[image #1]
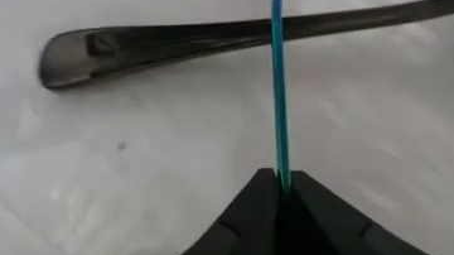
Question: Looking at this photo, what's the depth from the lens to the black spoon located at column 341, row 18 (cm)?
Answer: 12.8cm

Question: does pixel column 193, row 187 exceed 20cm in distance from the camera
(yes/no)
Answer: No

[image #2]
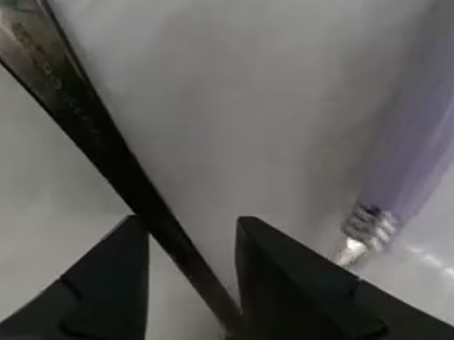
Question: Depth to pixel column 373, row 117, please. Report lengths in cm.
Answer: 14.8cm

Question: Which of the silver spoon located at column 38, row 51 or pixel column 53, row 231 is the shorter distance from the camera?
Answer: The silver spoon located at column 38, row 51

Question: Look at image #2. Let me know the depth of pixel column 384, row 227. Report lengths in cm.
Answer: 15.6cm

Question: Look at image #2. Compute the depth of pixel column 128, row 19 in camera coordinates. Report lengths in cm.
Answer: 12.4cm

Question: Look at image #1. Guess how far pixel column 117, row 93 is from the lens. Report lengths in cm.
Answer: 15.1cm

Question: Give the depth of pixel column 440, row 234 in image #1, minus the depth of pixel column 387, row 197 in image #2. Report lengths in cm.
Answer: -3.6cm

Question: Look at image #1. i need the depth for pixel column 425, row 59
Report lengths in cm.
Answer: 13.2cm

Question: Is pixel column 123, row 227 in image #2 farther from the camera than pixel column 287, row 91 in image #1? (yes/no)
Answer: No

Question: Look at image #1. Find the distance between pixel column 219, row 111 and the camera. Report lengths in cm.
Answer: 14.1cm

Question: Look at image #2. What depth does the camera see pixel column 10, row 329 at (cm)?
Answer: 5.8cm

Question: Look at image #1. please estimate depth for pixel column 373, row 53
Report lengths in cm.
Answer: 13.7cm

